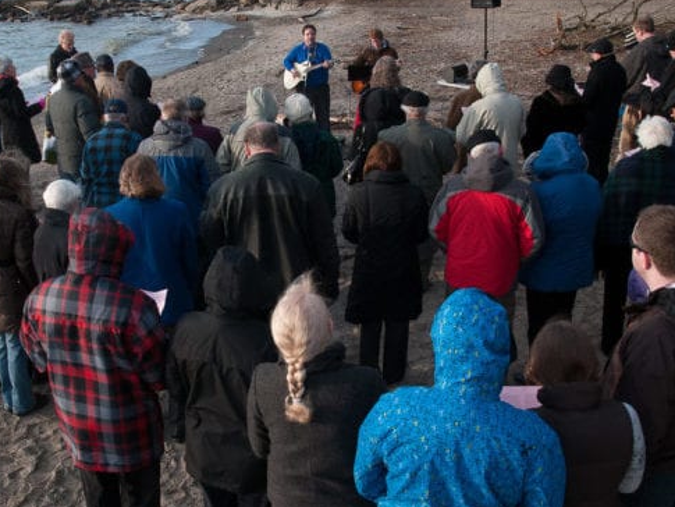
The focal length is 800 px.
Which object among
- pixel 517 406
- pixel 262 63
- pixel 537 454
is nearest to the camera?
pixel 537 454

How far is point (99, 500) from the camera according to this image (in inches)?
140

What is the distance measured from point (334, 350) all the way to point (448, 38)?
2118 cm

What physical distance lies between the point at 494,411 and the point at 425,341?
382 centimetres

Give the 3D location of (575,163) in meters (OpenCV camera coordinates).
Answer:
(1.38, -0.53, 4.85)

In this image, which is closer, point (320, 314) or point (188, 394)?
point (320, 314)

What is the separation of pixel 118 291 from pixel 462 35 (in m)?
21.1

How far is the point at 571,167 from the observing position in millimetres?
4839

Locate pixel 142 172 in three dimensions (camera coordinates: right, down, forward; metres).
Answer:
(-1.11, -0.46, 4.45)

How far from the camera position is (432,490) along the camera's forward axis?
2.35m

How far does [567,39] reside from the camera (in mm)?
18830

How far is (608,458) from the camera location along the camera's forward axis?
2571mm

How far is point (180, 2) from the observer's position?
41.5 m

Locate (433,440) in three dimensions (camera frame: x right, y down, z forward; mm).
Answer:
(269, 531, 2296)

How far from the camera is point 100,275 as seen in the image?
10.5 feet

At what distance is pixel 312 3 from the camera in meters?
35.3

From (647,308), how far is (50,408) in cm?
383

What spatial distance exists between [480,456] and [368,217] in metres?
2.67

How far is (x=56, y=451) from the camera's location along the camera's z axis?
478 cm

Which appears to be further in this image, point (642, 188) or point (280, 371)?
point (642, 188)

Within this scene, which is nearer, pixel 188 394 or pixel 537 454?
pixel 537 454

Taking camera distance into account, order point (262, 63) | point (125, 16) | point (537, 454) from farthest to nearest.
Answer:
point (125, 16), point (262, 63), point (537, 454)

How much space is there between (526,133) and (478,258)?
10.4 ft
